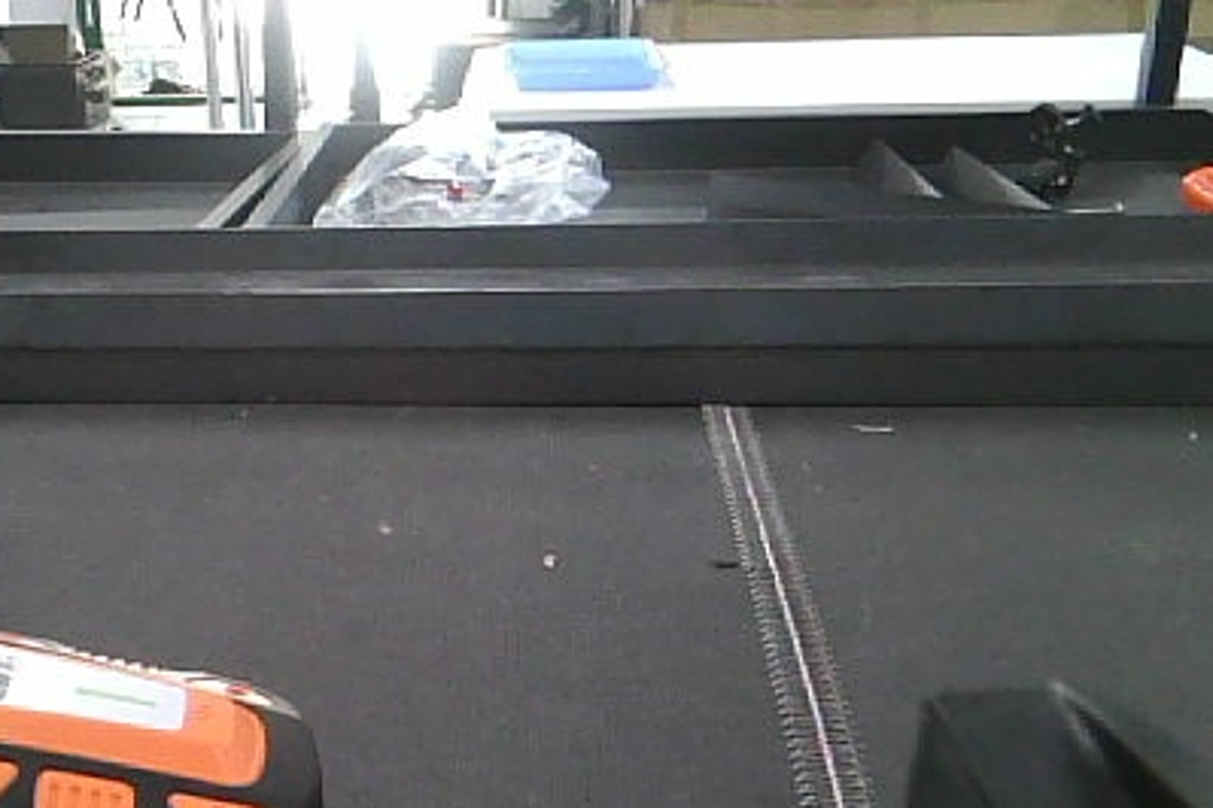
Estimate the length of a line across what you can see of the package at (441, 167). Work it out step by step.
Real size ≈ 28.4 cm
Edges: (353, 170), (599, 164)
Size in pixels = √((599 - 353)² + (170 - 164)²) = 246 px
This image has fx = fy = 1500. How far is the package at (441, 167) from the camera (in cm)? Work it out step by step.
Depth = focal length × real size / size in pixels = 1500 × 28.4 / 246 = 173.2 cm
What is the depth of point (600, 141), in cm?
197.1
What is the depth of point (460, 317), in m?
0.946
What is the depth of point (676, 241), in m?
1.163
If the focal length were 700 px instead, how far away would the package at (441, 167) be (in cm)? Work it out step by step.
Depth = focal length × real size / size in pixels = 700 × 28.4 / 246 = 80.8 cm
